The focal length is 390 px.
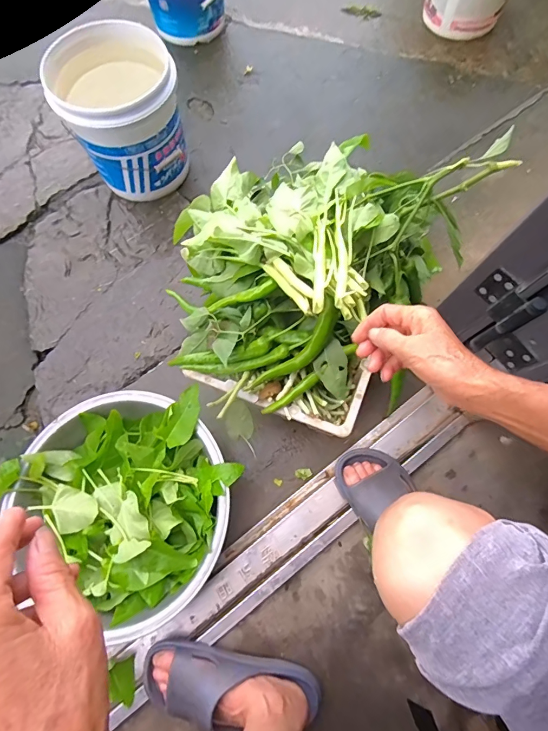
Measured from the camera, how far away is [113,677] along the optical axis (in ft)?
1.823

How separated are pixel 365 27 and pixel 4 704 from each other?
5.269ft

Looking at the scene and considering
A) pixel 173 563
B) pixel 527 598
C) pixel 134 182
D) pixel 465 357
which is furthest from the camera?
pixel 134 182

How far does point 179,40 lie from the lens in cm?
118.2

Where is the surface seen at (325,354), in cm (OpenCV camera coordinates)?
(7.7, -1.6, 58.6)

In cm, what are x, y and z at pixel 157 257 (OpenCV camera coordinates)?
(-27.4, -25.5, 93.0)

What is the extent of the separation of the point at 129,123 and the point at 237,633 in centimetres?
93.9

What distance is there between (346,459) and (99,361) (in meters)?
0.563

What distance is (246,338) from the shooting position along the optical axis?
1.952ft

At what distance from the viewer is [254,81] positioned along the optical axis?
1141 mm

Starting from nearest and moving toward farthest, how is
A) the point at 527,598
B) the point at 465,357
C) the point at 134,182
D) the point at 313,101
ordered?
the point at 527,598 → the point at 465,357 → the point at 134,182 → the point at 313,101

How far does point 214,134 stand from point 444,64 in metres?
0.683

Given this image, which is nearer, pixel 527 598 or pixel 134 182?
pixel 527 598

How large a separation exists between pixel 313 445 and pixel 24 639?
55.5 cm

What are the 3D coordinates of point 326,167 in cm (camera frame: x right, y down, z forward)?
(8.1, -30.7, 61.2)

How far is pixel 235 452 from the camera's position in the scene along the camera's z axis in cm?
72.5

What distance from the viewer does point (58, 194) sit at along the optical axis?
1.002 m

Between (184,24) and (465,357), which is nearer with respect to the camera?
(465,357)

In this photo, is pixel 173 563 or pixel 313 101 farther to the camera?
pixel 313 101

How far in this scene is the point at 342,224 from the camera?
0.549m

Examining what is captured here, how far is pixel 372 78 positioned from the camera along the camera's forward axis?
1090mm

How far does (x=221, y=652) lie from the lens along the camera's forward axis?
1.899 ft

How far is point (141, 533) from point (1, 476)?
0.262m
